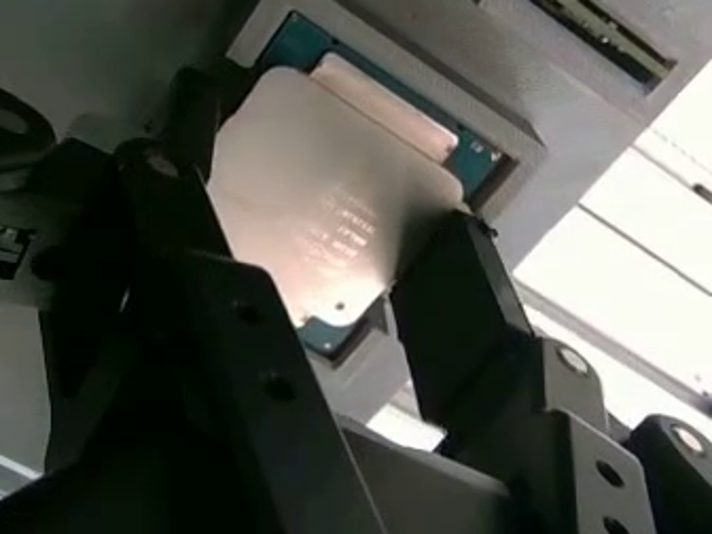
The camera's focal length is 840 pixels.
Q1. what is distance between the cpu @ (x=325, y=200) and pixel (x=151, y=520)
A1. 3.3 inches

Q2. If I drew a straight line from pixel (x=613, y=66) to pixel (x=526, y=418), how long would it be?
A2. 2.3 inches

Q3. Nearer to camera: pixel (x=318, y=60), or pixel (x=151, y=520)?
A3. Pixel (x=151, y=520)

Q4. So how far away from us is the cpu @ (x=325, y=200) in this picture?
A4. 5.7 inches

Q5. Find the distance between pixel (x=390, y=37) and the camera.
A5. 5.9 inches

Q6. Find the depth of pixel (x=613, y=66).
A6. 5.2 inches

